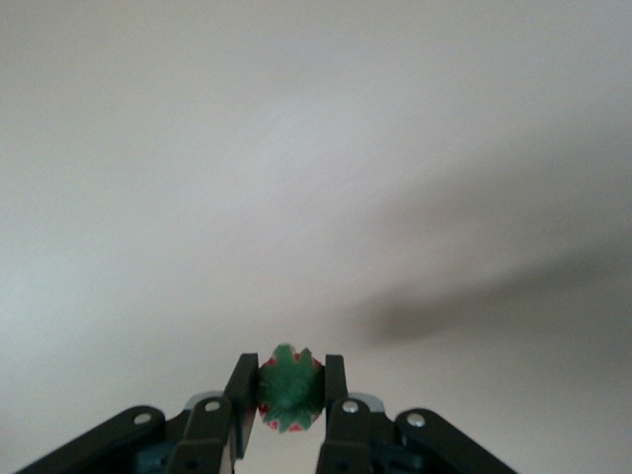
How far apart, point to point, are the strawberry located at (288, 390) and the spot at pixel (143, 212)?
a. 9.3 centimeters b. 18.9 centimeters c. 38.6 centimeters d. 78.9 centimeters
b. 18.9 centimeters
I'd like the distance from the camera to the spot at pixel (554, 253).
a. 20.9 centimeters b. 38.4 centimeters
a. 20.9 centimeters
Range to the strawberry located at (288, 390)?
a. 14.4 centimeters b. 7.7 centimeters
a. 14.4 centimeters
What's the range from the camera to the spot at pixel (440, 340)?
a. 23.4 centimeters b. 39.9 centimeters c. 13.7 centimeters d. 68.1 centimeters
a. 23.4 centimeters
What distance separates the spot at pixel (2, 225) from the spot at pixel (144, 43)?
a. 34.2 centimeters b. 19.6 centimeters
b. 19.6 centimeters
How far would I have to move to get from the spot at pixel (440, 340) to the spot at pixel (549, 81) in a straight line?
a. 5.6 centimeters b. 9.3 centimeters c. 15.5 centimeters d. 25.8 centimeters
c. 15.5 centimeters
Say the depth of the spot at pixel (2, 225).
a. 31.0 centimeters b. 135.0 centimeters c. 64.6 centimeters d. 14.8 centimeters
a. 31.0 centimeters
Has the spot at pixel (49, 417) got more than 70 centimeters of space between it and the camera?
a. Yes b. No
b. No
